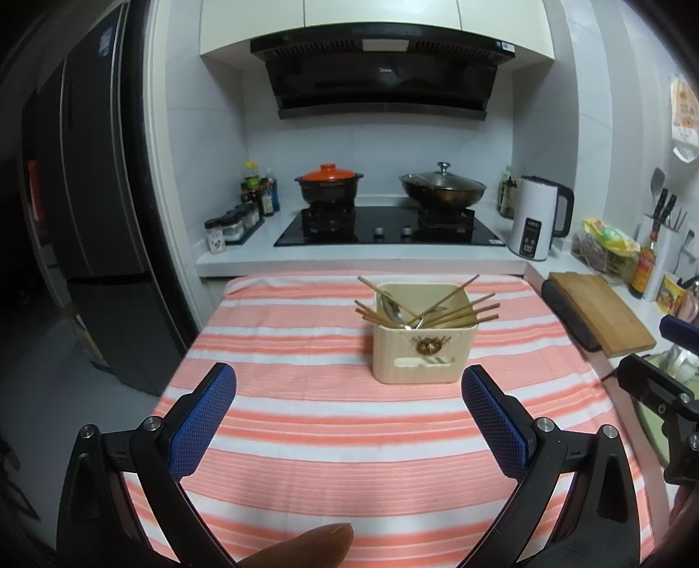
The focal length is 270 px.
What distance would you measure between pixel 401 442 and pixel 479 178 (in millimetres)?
1218

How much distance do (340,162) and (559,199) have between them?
920 millimetres

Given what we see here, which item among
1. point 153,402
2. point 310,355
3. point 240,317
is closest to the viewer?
point 310,355

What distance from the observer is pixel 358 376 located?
1.501 feet

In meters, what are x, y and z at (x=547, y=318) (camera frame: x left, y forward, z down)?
(-0.491, 0.528, 0.072)

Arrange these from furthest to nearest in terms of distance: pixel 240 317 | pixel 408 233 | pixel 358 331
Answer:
1. pixel 408 233
2. pixel 240 317
3. pixel 358 331

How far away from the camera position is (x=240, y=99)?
37.20 inches

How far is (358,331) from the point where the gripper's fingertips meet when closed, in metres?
0.43

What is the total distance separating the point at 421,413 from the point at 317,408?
167 mm

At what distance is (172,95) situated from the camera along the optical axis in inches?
20.48

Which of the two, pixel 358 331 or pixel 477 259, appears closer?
pixel 358 331

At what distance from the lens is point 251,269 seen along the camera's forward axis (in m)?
0.77

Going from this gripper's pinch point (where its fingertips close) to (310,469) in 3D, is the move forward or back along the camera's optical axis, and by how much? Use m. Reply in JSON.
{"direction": "forward", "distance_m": 0.183}

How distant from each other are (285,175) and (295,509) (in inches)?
49.56

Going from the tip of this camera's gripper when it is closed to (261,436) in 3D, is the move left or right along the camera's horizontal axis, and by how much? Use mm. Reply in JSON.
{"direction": "left", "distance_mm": 132}

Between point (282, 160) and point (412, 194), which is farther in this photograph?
point (282, 160)

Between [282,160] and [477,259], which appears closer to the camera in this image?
[477,259]

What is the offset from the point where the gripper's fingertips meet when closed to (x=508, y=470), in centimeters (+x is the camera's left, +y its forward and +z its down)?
(-5.4, -6.8, 2.5)

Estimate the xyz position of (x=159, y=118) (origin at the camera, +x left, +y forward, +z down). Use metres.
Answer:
(0.518, 0.497, -0.472)

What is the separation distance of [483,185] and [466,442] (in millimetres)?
861

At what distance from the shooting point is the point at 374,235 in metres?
0.86

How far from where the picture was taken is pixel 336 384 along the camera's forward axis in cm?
44.5

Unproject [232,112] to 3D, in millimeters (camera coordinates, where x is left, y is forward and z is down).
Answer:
(493, 901, -758)

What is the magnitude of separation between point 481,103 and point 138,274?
1.51 metres

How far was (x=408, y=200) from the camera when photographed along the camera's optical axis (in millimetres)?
1183

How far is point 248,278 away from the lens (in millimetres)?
732

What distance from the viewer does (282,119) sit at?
0.98 metres
